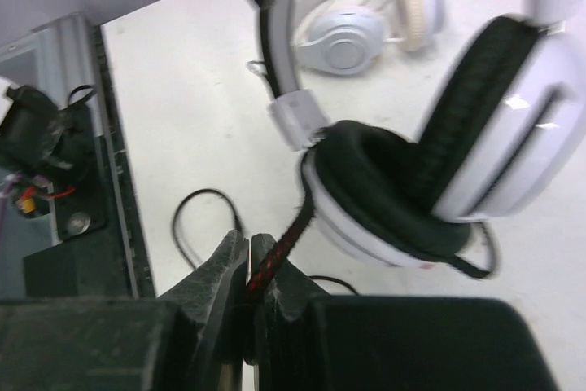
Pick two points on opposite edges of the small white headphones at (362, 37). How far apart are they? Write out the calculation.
Physical size ≈ 14.7 cm
Edge pixels: (306, 37), (431, 37)
Size in pixels = 431 − 306 = 125 px
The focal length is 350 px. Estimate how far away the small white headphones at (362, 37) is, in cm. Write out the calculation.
Distance = focal length × physical size / size in pixels = 350 × 14.7 / 125 = 41.2 cm
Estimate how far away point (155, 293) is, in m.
0.413
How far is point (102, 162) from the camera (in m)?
0.481
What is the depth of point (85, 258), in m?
0.438
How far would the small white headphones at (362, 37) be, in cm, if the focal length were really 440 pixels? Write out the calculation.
Distance = focal length × physical size / size in pixels = 440 × 14.7 / 125 = 51.7 cm
